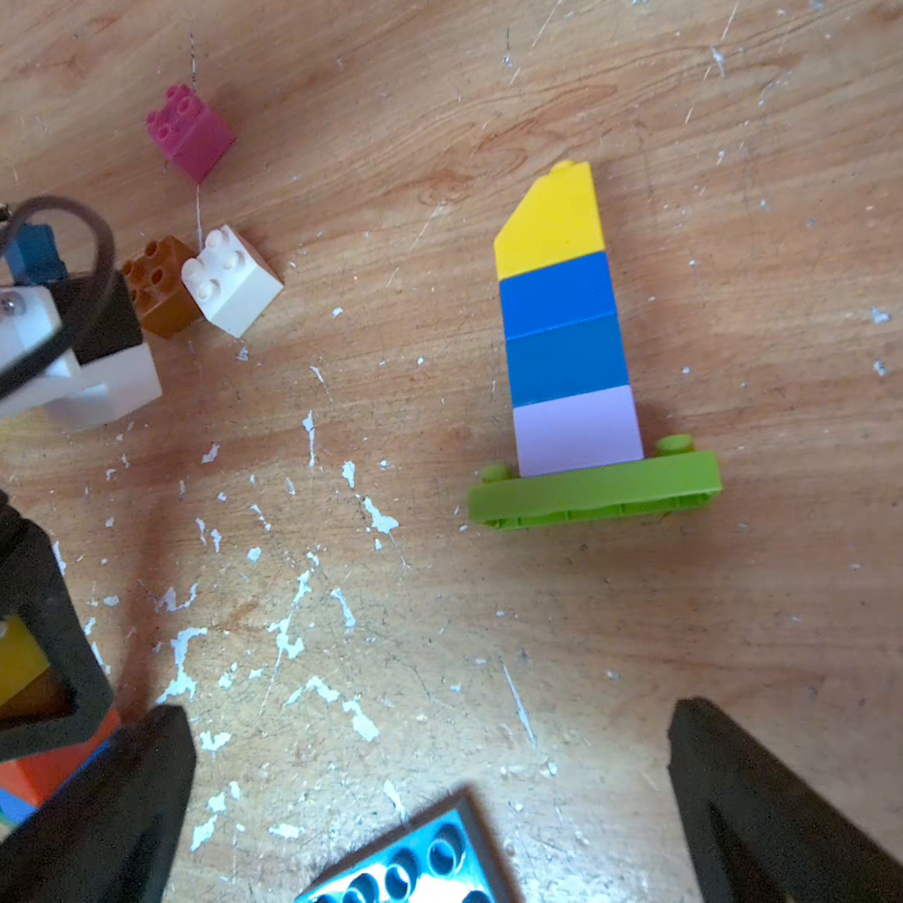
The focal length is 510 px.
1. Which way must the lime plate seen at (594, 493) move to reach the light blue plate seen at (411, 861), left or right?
left
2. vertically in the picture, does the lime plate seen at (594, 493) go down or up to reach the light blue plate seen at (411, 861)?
down
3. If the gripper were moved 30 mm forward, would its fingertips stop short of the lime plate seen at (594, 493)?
Yes
